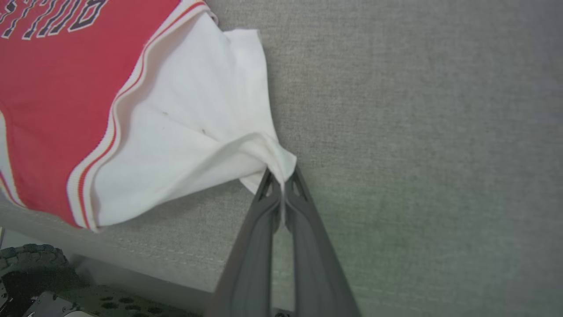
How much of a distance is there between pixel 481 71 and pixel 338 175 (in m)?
0.109

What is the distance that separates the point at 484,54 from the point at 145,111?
0.232 m

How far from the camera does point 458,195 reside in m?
0.121

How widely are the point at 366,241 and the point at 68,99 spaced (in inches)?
10.48

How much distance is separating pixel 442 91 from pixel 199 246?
184mm

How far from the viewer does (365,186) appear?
0.417 feet

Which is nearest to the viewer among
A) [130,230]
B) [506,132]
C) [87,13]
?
[506,132]

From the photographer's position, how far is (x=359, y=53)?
139 mm

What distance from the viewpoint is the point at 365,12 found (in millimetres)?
139

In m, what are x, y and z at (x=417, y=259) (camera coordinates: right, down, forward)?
(0.079, 0.060, 0.121)

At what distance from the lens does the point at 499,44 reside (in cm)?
12.5

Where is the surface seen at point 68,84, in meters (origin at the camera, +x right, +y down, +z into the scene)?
(-0.194, -0.065, 0.185)

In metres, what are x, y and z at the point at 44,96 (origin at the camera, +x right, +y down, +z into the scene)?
(-0.222, -0.056, 0.188)

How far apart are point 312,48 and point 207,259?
15.7 cm

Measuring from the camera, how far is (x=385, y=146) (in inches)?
5.14

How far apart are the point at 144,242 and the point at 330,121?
157mm

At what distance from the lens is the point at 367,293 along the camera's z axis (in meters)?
0.122

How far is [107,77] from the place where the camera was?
178 mm

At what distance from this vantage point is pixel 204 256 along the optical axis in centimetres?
14.1

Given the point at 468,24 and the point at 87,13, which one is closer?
the point at 468,24

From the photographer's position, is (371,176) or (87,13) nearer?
(371,176)

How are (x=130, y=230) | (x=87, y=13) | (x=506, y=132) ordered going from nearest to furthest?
(x=506, y=132), (x=130, y=230), (x=87, y=13)

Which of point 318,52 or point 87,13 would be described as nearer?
point 318,52
